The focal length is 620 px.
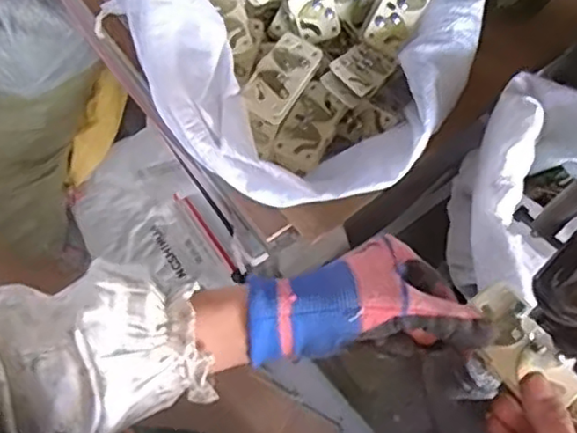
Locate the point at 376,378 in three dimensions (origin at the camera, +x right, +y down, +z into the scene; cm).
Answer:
(18.5, 33.9, 133.9)

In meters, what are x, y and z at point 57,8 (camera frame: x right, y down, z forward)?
(-0.387, -0.348, 1.020)

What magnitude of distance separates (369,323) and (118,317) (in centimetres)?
14.7

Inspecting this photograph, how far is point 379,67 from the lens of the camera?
595 mm

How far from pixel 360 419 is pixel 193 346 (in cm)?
108.0

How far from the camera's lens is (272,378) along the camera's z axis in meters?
1.392

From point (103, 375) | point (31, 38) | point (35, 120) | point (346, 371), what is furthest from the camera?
point (346, 371)

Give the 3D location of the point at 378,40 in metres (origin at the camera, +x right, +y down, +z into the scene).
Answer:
(0.085, -0.166, 0.576)

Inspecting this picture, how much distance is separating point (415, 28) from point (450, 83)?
0.061 metres

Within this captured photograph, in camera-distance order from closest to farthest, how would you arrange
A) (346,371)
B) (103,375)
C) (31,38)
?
(103,375) → (31,38) → (346,371)

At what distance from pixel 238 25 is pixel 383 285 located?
310 millimetres

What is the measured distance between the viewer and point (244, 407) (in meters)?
1.382

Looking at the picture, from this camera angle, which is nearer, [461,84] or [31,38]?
[461,84]

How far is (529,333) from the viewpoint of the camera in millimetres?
389

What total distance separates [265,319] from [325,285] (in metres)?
0.043

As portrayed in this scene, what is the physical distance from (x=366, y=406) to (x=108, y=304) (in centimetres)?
105.8

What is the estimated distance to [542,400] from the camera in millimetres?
365

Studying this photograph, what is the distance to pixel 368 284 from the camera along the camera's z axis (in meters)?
0.375

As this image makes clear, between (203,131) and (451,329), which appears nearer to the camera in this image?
(451,329)

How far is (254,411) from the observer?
1382 mm

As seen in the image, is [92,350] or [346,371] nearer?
[92,350]

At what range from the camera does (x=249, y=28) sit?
58.1 centimetres

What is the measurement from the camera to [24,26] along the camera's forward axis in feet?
3.352
